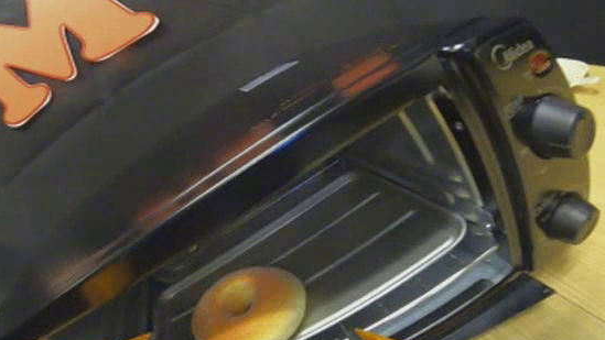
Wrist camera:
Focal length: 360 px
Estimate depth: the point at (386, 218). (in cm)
23.7 cm or so.

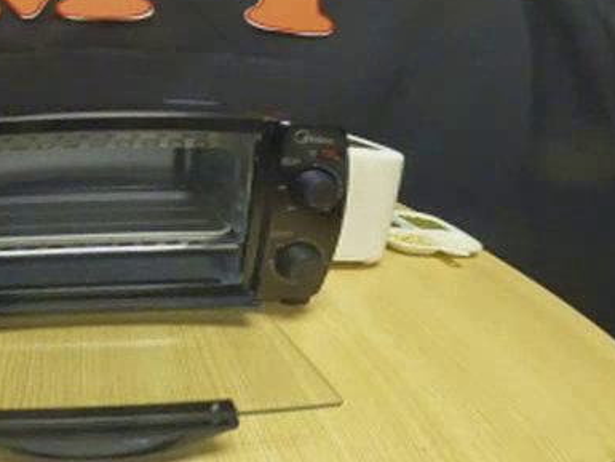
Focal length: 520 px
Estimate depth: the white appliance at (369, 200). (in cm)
55.3 cm or so.

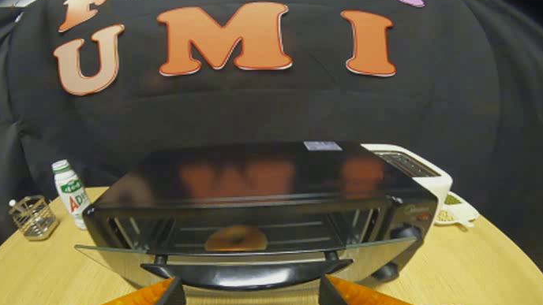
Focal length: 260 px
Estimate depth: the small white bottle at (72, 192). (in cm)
41.6 cm or so.

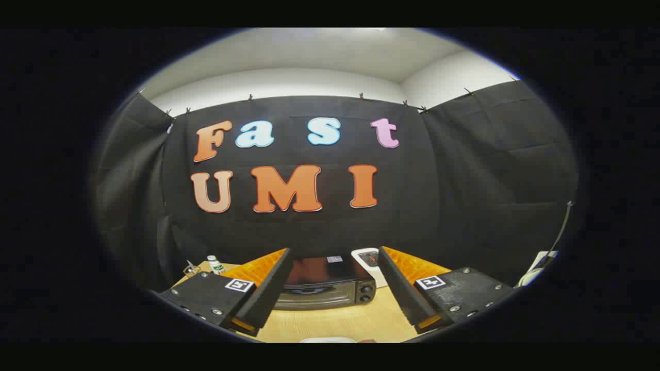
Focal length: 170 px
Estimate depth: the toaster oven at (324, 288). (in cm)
43.8 cm or so.

